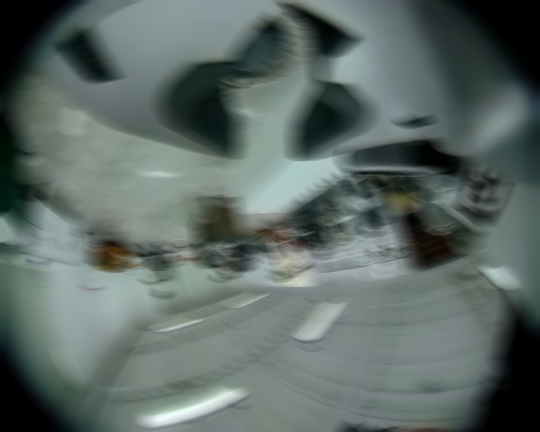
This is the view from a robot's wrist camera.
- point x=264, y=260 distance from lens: 17.7ft
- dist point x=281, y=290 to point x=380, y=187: 16.0ft
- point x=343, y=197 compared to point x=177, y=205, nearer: point x=177, y=205
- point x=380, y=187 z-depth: 8.5ft
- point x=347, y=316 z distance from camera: 7.0ft
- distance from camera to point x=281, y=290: 15.8ft
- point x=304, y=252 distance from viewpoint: 16.4ft
